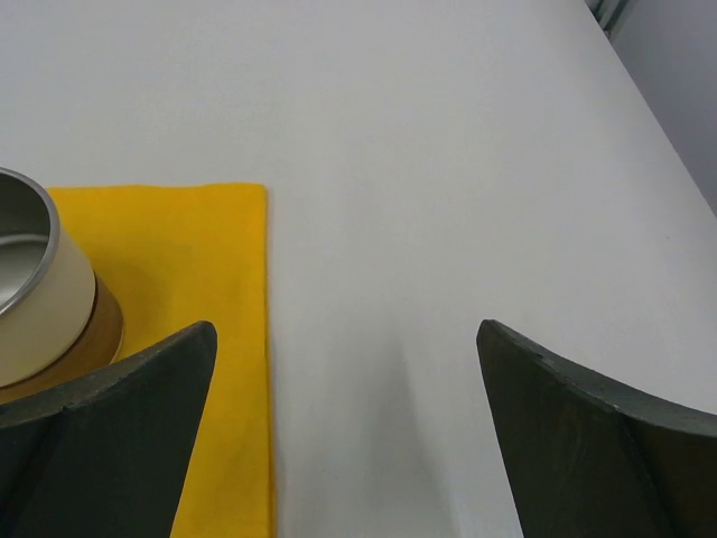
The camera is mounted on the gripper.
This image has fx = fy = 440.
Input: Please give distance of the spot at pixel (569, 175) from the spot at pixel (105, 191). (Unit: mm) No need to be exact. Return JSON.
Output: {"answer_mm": 302}
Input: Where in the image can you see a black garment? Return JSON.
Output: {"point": null}
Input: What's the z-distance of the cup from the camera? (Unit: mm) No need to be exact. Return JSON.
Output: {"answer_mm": 147}
